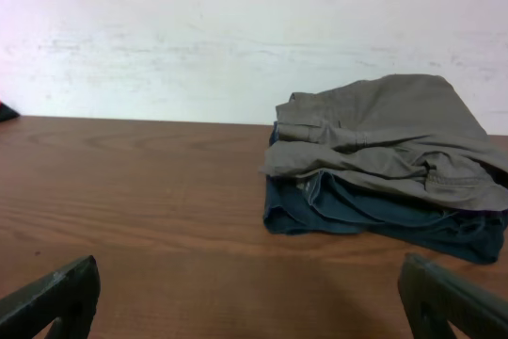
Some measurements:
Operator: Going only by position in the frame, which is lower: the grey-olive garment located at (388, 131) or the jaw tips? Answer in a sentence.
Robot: In the frame, the jaw tips appear lower than the grey-olive garment located at (388, 131).
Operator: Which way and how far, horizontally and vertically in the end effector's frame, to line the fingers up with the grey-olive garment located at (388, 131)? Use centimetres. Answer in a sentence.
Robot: The gripper should go 14.9 cm to the right and 2.8 cm down.
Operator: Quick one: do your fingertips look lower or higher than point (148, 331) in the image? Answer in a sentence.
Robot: In the image, the fingertips appear higher than point (148, 331).
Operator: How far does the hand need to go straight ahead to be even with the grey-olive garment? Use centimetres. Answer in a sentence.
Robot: The gripper's remaining advance to be level with the grey-olive garment is 24.0 cm.
